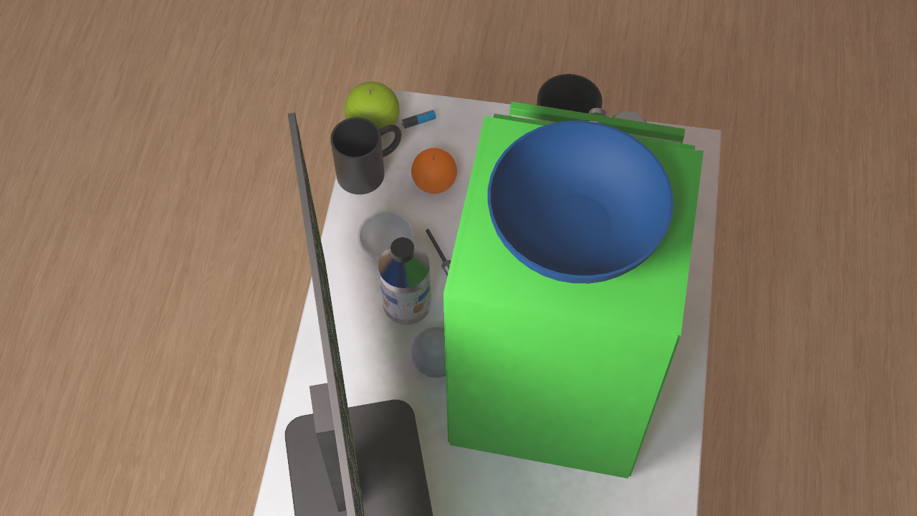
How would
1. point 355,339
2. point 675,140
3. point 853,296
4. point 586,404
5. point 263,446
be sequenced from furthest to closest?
point 853,296, point 263,446, point 355,339, point 675,140, point 586,404

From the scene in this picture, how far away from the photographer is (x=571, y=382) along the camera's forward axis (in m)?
1.345

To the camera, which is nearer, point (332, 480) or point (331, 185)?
point (332, 480)

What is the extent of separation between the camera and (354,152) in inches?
70.79

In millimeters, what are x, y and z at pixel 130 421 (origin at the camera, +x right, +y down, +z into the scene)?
(-621, 308, 2321)

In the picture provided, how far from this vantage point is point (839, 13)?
2.799 metres

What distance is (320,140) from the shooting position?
263.3 cm

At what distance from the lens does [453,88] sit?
2.700 m

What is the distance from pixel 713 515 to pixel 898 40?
121.5 centimetres

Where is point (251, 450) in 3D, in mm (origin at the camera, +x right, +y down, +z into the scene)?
(-386, 359, 2292)

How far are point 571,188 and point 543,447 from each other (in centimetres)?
39.5

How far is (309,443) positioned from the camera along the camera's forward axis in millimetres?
1580

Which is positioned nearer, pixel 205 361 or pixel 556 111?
pixel 556 111

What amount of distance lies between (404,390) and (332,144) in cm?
35.9

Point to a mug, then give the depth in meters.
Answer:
(357, 144), 1.783 meters

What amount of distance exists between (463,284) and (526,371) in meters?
0.161

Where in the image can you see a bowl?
(382, 232)

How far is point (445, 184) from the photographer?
1740 millimetres

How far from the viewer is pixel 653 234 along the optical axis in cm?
122.7
